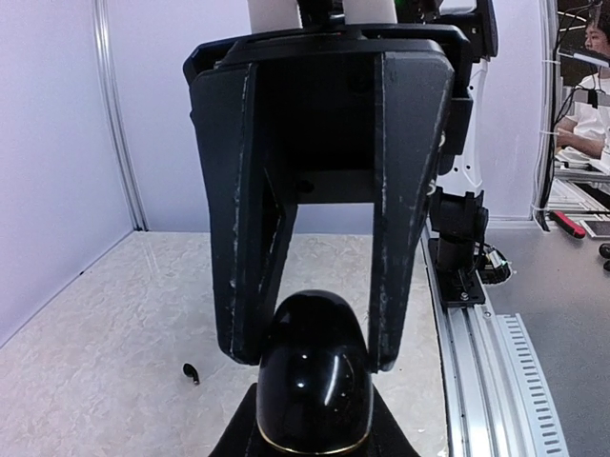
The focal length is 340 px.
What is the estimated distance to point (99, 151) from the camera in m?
0.725

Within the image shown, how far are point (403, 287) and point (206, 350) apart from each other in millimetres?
413

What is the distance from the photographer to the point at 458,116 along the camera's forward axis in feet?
0.344

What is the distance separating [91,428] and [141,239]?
543mm

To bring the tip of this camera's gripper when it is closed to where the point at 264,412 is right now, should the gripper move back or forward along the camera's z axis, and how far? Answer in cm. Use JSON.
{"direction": "back", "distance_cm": 2.9}

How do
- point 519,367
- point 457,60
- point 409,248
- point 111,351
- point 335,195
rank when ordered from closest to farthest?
point 409,248 → point 457,60 → point 335,195 → point 519,367 → point 111,351

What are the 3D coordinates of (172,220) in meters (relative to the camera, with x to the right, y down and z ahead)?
(-0.363, -0.025, 0.871)

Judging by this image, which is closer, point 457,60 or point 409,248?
point 409,248

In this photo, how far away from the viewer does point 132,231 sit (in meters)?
0.866

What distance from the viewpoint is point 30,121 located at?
50.4 cm

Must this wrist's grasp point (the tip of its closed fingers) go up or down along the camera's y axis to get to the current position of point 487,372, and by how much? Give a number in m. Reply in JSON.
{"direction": "down", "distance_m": 0.118}

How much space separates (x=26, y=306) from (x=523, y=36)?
3.802 feet

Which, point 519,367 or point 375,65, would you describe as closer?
point 375,65

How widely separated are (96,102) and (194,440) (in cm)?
78.9

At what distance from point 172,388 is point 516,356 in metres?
0.429

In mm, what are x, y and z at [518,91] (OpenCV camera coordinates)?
(442, -287, 565)

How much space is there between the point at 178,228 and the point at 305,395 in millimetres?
888

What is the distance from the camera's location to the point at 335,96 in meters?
0.097

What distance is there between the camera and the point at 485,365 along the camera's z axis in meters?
0.345

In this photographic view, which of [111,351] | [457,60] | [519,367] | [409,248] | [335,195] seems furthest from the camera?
[111,351]

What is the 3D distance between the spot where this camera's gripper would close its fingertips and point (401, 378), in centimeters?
30.7

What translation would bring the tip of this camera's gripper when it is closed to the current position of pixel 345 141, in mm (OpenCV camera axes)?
(12, -81, 18)

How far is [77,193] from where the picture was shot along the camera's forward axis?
0.660 meters

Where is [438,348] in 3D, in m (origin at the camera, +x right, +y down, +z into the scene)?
(0.168, 0.151, 0.386)

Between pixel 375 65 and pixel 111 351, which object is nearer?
pixel 375 65

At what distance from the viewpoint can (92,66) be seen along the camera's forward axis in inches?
25.83

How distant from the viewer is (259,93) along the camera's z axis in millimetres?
89
